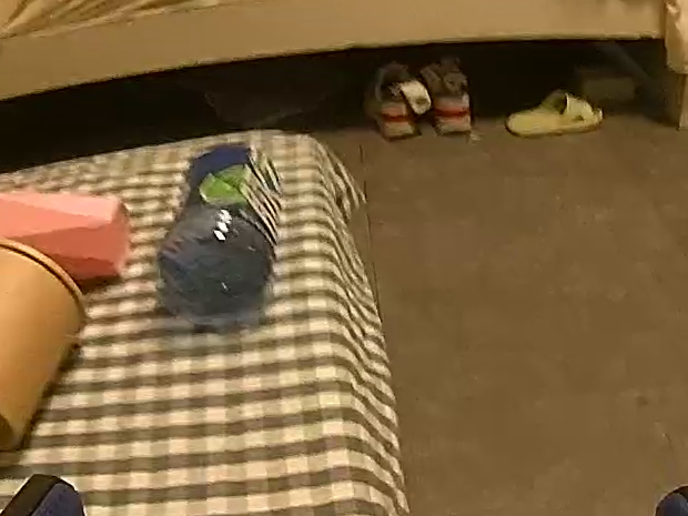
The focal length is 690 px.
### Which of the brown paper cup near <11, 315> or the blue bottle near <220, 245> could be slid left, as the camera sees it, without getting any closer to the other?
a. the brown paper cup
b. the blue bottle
a

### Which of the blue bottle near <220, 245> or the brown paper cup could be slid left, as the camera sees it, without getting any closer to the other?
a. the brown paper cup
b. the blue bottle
a

